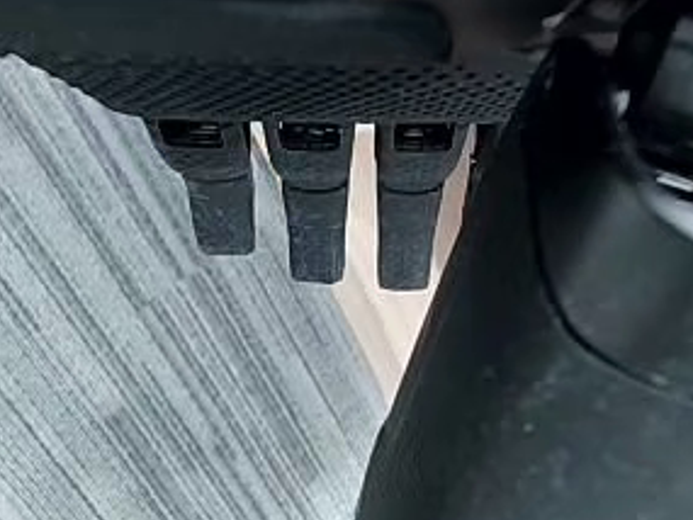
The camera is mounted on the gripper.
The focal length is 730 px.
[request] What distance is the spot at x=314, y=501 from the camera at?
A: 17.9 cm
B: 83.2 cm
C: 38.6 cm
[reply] B
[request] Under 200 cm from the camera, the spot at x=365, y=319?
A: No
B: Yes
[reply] B
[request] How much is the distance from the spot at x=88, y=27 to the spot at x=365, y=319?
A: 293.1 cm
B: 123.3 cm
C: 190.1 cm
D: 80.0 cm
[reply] D
